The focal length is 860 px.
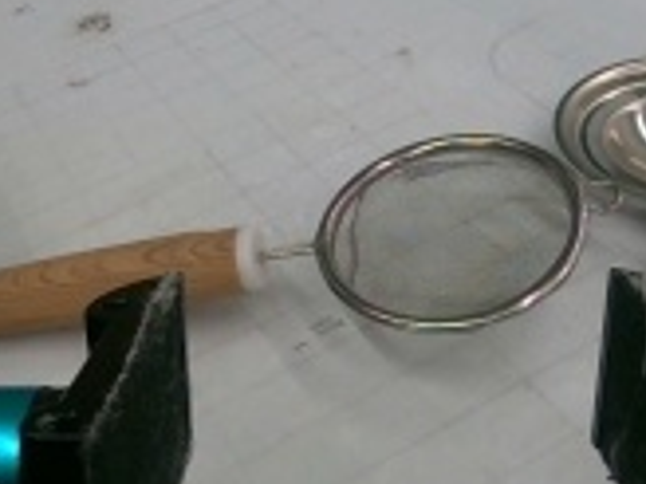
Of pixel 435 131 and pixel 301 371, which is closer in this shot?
pixel 301 371

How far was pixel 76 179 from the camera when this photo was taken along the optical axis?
310mm

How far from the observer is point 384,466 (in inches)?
7.71

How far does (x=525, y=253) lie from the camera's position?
0.242 m

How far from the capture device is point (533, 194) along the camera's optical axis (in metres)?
0.261

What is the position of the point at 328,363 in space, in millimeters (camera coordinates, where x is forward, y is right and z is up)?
(223, 2, -32)

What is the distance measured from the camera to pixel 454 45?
1.104 feet

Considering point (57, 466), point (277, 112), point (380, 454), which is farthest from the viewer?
point (277, 112)

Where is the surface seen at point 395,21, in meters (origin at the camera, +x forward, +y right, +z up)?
(0.358, 0.030, 0.090)

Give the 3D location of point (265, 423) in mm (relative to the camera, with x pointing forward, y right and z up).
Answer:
(212, -14, -46)

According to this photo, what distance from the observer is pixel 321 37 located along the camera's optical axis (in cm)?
35.9

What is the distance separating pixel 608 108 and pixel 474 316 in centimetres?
10.4

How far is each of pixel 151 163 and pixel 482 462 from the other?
17.2 centimetres

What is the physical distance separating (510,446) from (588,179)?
0.313 feet

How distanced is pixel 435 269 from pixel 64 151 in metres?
0.159

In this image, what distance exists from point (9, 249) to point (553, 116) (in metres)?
0.181

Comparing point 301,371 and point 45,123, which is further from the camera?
point 45,123

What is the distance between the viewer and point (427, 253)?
0.249m

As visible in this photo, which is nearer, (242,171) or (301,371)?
(301,371)

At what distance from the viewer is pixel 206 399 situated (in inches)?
8.70

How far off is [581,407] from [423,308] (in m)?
0.051

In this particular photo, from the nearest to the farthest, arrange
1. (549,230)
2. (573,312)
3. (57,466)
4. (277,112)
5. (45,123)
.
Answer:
(57,466) → (573,312) → (549,230) → (277,112) → (45,123)

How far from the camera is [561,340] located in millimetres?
216
